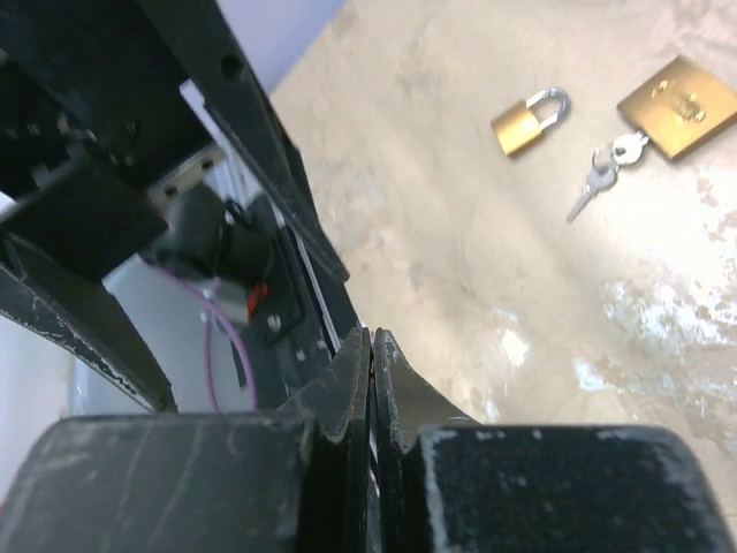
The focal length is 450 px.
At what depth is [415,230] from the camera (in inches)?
15.94

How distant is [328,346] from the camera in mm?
432

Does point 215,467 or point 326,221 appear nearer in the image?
point 215,467

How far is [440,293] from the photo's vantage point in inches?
14.58

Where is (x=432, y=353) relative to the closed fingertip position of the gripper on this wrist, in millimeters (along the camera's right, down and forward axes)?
(45, 37, 210)

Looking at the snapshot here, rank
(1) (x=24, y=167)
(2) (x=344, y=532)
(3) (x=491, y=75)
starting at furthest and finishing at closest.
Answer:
(3) (x=491, y=75), (1) (x=24, y=167), (2) (x=344, y=532)

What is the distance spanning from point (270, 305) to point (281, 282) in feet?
0.09

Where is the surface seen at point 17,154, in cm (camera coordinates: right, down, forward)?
(-12.5, -4.5, 15.6)

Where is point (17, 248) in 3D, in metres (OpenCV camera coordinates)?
(-0.118, -0.012, 0.147)

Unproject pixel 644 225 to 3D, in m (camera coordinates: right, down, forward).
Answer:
(0.169, -0.037, 0.285)

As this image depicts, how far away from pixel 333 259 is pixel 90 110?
9.6 centimetres

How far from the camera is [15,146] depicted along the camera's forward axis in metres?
0.15

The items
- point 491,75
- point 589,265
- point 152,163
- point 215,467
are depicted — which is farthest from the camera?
point 491,75

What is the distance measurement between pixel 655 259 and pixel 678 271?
0.01m

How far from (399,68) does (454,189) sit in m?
0.18

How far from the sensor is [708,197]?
267 mm

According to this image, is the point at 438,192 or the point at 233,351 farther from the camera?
the point at 233,351

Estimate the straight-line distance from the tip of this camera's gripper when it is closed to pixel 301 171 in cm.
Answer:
9.1

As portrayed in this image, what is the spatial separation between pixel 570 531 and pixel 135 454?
30 mm

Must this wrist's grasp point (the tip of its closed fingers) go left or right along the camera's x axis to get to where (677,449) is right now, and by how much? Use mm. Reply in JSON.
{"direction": "right", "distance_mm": 23}

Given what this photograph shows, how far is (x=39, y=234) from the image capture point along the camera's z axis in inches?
6.45

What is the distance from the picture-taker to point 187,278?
0.45 metres

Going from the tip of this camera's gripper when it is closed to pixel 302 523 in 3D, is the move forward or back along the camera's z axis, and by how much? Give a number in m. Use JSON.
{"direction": "back", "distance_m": 0.114}

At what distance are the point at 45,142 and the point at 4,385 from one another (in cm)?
273.2

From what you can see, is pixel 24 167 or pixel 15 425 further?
pixel 15 425

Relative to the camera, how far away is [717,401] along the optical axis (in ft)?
0.78

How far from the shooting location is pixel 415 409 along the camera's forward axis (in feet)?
0.27
